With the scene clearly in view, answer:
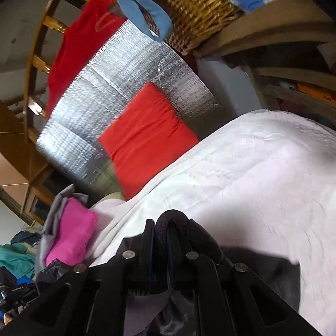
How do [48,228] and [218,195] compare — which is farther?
[48,228]

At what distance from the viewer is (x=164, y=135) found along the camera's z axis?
0.605 metres

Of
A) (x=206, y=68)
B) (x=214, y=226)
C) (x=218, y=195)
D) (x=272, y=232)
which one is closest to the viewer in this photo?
(x=272, y=232)

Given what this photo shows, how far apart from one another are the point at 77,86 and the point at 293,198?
35.95 inches

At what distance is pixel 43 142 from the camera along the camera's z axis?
2.528 ft

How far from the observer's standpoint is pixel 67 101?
0.673 m

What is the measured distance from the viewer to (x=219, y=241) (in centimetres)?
22.9

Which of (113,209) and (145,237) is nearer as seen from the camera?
(145,237)

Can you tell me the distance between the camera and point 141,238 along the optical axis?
91mm

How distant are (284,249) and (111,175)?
967 mm

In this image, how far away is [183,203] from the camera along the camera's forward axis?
365 millimetres

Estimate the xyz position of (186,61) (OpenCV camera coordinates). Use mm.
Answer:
(91, -474, 592)

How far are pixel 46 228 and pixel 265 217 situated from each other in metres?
0.632

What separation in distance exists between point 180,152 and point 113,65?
522mm

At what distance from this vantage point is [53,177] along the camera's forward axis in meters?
0.868

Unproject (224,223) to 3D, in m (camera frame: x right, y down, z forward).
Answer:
(0.098, 0.092, 0.248)

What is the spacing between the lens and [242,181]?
0.930ft
